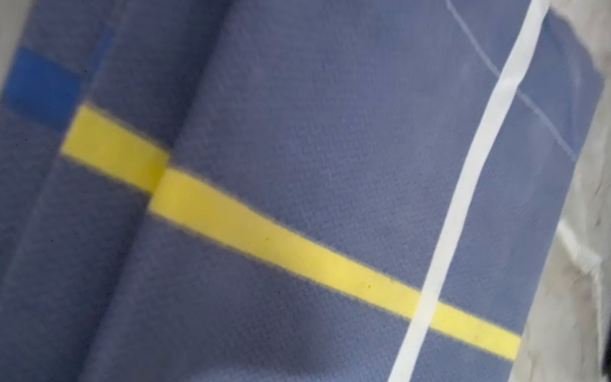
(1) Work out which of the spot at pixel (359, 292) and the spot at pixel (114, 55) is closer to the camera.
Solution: spot at pixel (114, 55)
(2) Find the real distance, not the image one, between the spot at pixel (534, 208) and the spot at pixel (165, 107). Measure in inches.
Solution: 6
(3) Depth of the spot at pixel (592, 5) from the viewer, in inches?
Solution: 7
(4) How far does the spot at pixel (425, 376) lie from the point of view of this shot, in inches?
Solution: 5
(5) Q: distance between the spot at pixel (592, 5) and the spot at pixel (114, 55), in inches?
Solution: 8
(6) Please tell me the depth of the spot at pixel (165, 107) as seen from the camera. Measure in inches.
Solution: 3
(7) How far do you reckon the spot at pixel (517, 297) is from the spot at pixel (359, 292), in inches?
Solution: 3
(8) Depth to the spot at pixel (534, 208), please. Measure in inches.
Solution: 6
